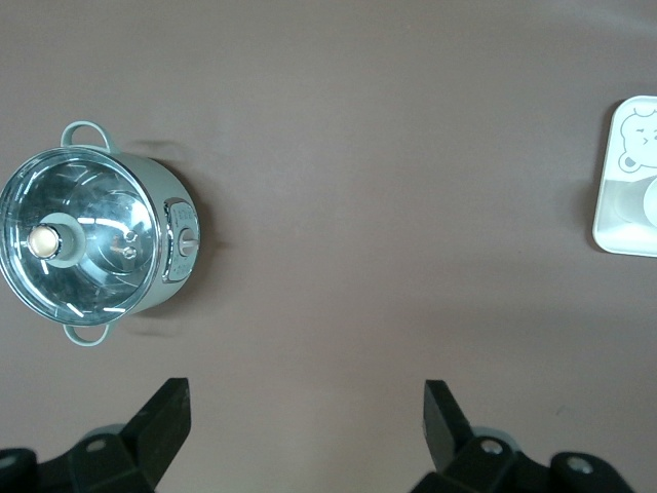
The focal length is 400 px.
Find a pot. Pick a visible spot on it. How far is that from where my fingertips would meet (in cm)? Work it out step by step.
Where the fingertips would meet: pixel (306, 401), depth ≈ 16.4 cm
Pot: pixel (101, 235), depth ≈ 57.4 cm
Forward = object depth - fingertip depth = 57.4 - 16.4 = 41.0 cm
Right of the fingertips ≈ -32.5 cm
Down from the fingertips ≈ -8.4 cm
Straight-line distance = √(forward² + right² + down²) = √(41.0² + (-32.5)² + (-8.4)²) = 53.0 cm
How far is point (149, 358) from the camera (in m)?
0.68
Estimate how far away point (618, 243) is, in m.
0.57
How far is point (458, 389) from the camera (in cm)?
63.1
